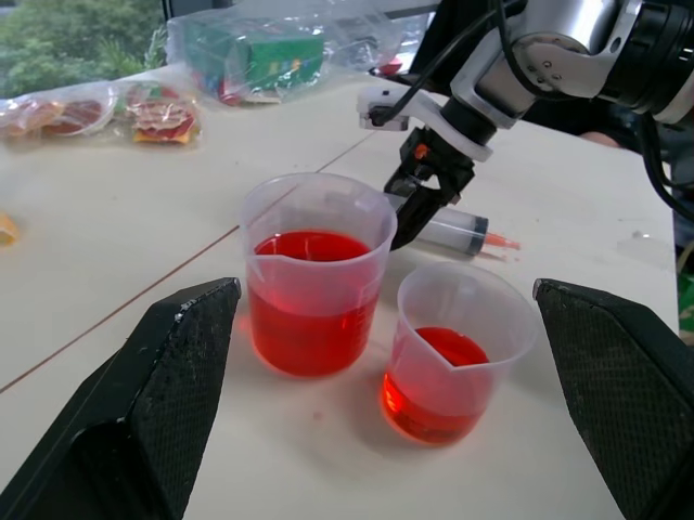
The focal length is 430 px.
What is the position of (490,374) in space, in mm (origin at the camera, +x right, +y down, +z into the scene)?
(74, 59, 224)

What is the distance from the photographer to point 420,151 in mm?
329

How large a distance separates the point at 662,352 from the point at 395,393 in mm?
201

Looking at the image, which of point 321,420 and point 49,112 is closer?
point 321,420

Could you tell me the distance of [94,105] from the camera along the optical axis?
0.477m

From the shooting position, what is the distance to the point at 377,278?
0.837 ft

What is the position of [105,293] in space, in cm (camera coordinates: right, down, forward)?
(-18.2, 2.3, 31.5)

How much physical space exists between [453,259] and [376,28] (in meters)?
0.485

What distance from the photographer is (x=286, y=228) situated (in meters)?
0.296

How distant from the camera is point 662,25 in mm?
237

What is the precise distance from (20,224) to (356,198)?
0.977 feet

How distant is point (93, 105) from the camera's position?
1.563 feet

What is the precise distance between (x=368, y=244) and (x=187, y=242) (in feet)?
0.564

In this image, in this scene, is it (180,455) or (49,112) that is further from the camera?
(49,112)

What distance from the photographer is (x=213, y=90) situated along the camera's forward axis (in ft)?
1.903

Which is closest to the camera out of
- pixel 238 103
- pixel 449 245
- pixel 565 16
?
pixel 565 16

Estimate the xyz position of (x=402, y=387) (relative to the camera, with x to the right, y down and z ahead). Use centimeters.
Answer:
(3.0, 7.1, 24.4)

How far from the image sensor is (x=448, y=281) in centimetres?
26.8

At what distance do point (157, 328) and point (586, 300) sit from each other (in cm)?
7.7

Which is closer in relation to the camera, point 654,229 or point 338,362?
point 338,362

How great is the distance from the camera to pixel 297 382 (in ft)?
0.917

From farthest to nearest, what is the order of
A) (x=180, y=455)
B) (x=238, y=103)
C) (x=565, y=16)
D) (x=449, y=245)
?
(x=238, y=103), (x=449, y=245), (x=565, y=16), (x=180, y=455)
